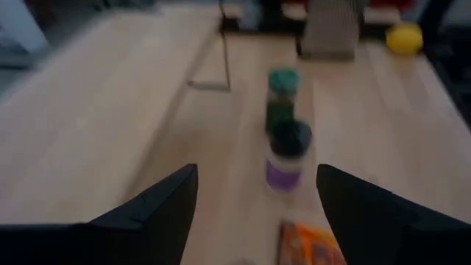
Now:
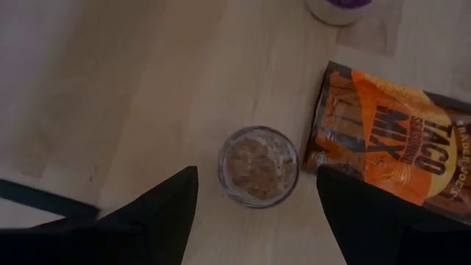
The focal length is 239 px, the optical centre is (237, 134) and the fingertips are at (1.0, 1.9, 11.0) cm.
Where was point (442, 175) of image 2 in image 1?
out of view
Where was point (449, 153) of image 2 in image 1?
out of view
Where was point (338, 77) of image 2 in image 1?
[288, 230]
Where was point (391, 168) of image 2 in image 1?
out of view
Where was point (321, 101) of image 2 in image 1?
[280, 245]
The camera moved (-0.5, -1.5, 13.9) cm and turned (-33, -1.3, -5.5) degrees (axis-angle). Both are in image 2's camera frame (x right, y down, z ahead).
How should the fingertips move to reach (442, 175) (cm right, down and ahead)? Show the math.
In image 1: out of view, so can't triangulate
Depth by eye ~ 15.4 cm
Right of the camera ~ 13.4 cm
Down from the camera ~ 2.7 cm
From the fingertips = (right, down, depth) - fingertips = (13.4, 2.7, 15.4) - (1.0, 1.9, 11.0) = (12.4, 0.8, 4.4) cm
Would closing now pinch that exact spot? no
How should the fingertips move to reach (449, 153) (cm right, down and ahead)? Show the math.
In image 1: out of view, so can't triangulate
Depth by eye ~ 15.5 cm
Right of the camera ~ 13.9 cm
Down from the camera ~ 1.2 cm
From the fingertips = (right, down, depth) - fingertips = (13.9, 1.2, 15.5) - (1.0, 1.9, 11.0) = (12.9, -0.7, 4.5) cm
Would closing now pinch that exact spot? no
